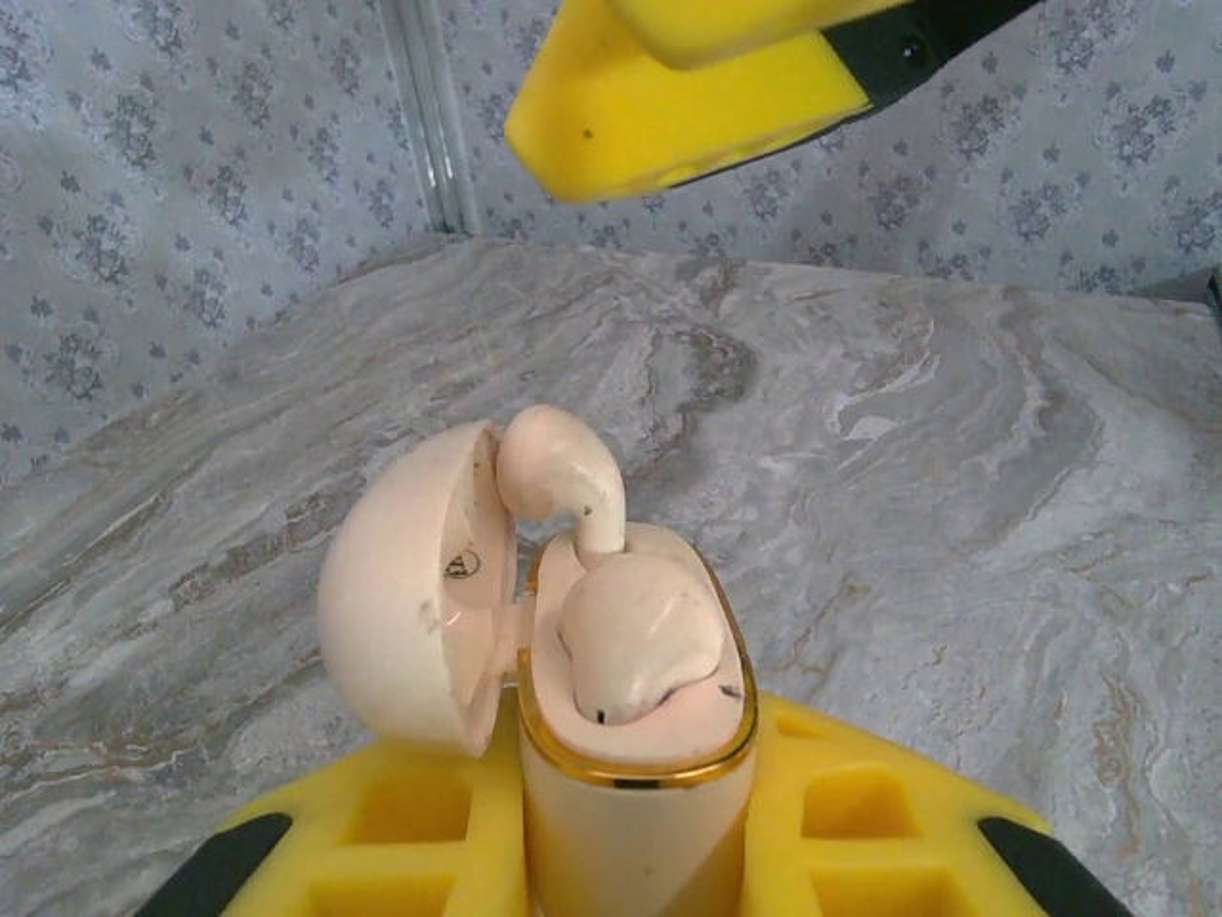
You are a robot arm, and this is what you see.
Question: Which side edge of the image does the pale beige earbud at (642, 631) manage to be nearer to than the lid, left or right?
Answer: right

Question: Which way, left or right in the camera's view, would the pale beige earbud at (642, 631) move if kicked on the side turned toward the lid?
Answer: right

